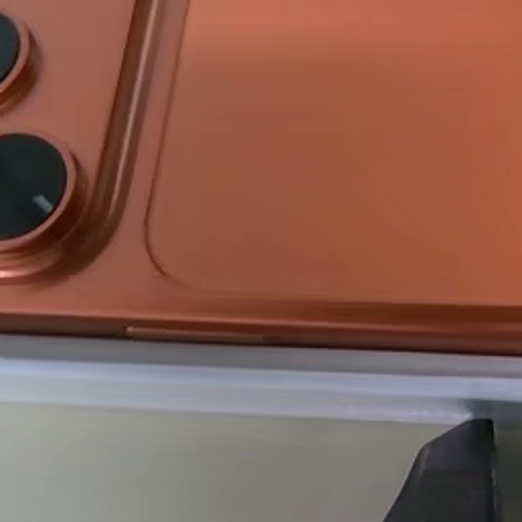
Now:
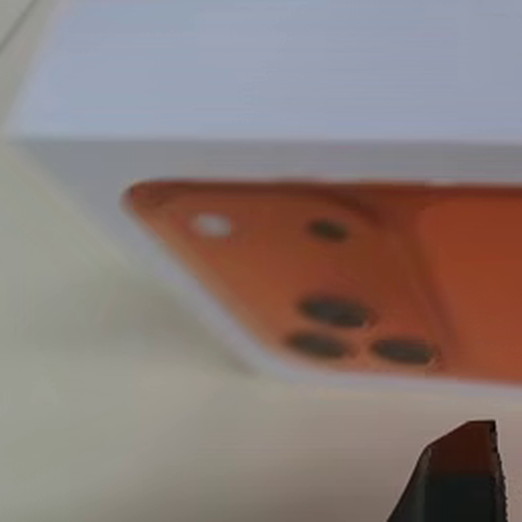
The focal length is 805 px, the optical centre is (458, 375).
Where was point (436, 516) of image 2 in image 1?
on the gripper
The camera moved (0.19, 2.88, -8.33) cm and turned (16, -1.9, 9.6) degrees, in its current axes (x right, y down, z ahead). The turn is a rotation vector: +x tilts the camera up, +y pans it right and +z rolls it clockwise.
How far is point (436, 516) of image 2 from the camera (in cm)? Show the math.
Match in image 1: it moves with the camera, so can't triangulate
Estimated depth ≈ 7.2 cm
